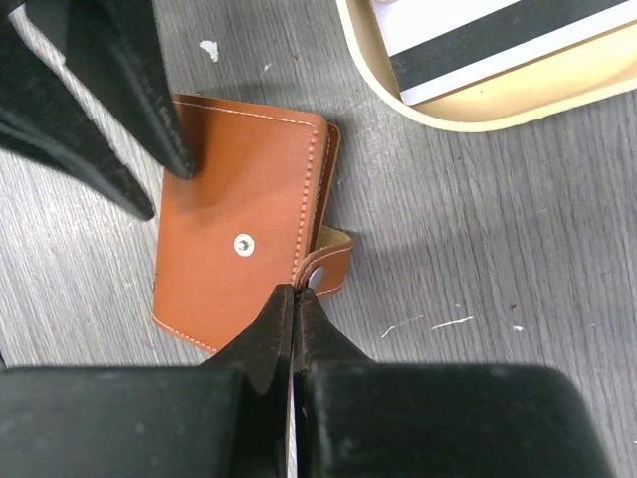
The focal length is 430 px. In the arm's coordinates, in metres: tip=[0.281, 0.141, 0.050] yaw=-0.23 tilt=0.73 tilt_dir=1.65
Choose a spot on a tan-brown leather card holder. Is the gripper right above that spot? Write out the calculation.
Tan-brown leather card holder: pixel (248, 241)
Where the gripper would land: (318, 268)
Offset right in the image ≈ -0.022 m
Offset up in the image ≈ 0.015 m
Image right, in the arm's axes = (cos(yaw), sin(yaw)) = (cos(-0.23), sin(-0.23)) = (0.974, -0.228)
Image up, in the arm's axes = (-sin(yaw), cos(yaw)) = (0.228, 0.974)
Move = offset right × image right + offset up × image up = -0.022 × (0.974, -0.228) + 0.015 × (0.228, 0.974) = (-0.018, 0.020) m
Target = tip + move = (0.281, 0.141) + (-0.018, 0.020) = (0.263, 0.161) m
Length of the move = √((-0.018)² + 0.020²) = 0.027 m
Lined up (within 0.02 m)? 0.027 ≥ 0.02, so no
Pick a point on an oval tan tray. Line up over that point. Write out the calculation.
Oval tan tray: pixel (623, 60)
Where the gripper would land: (318, 268)
Offset right in the image ≈ 0.101 m
Offset up in the image ≈ 0.077 m
Image right, in the arm's axes = (cos(yaw), sin(yaw)) = (cos(-0.23), sin(-0.23)) = (0.974, -0.228)
Image up, in the arm's axes = (-sin(yaw), cos(yaw)) = (0.228, 0.974)
Move = offset right × image right + offset up × image up = 0.101 × (0.974, -0.228) + 0.077 × (0.228, 0.974) = (0.116, 0.052) m
Target = tip + move = (0.281, 0.141) + (0.116, 0.052) = (0.397, 0.193) m
Length of the move = √(0.116² + 0.052²) = 0.127 m
Lined up already (within 0.02 m)? 0.127 ≥ 0.02, so no
